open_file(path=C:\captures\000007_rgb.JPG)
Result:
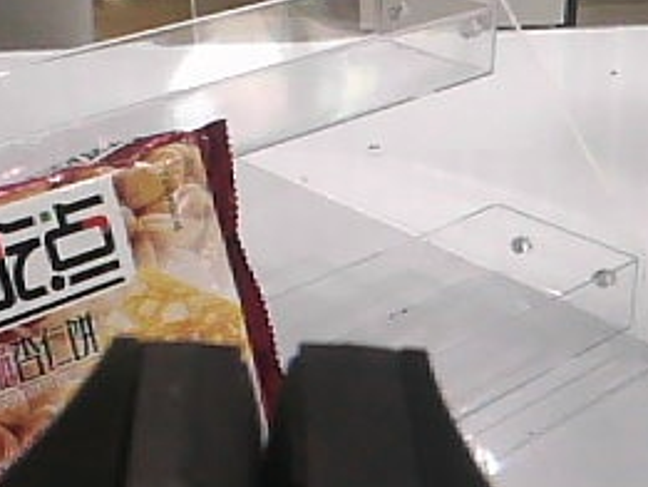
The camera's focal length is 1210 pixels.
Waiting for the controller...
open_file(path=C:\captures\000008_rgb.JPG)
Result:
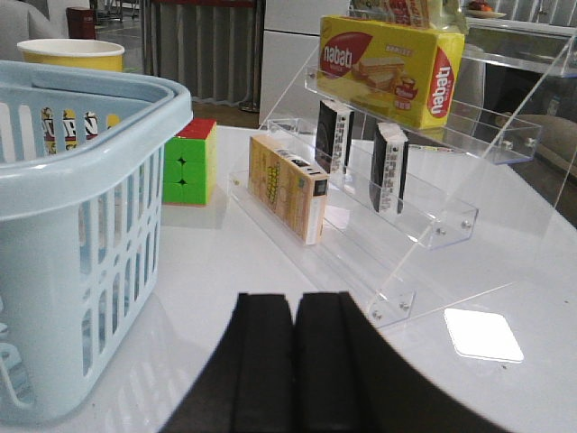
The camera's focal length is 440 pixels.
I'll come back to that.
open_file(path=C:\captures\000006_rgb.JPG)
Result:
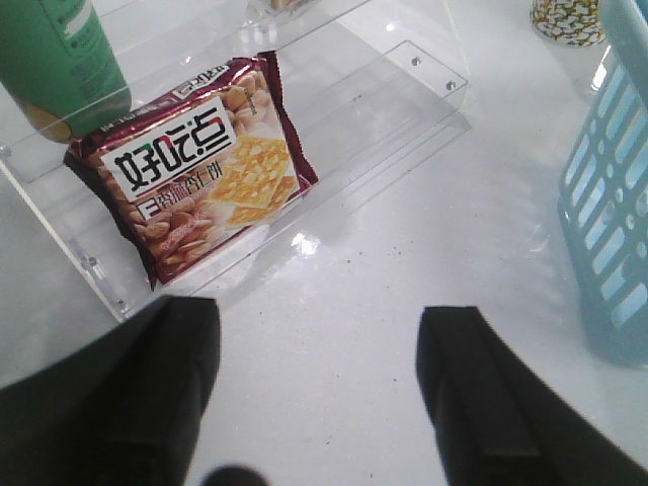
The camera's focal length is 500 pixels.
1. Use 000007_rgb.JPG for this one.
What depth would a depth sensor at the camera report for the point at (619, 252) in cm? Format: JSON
{"answer_cm": 58.6}
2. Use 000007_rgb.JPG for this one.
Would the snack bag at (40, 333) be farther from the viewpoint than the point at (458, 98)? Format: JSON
{"answer": false}
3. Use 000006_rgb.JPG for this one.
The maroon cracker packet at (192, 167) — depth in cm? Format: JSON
{"answer_cm": 32.0}
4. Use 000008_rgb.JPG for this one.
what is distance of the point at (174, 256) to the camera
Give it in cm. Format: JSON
{"answer_cm": 46.7}
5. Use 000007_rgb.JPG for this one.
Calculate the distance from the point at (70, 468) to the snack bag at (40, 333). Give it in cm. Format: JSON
{"answer_cm": 27.1}
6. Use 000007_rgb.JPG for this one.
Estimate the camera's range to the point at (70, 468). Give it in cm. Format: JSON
{"answer_cm": 9.2}
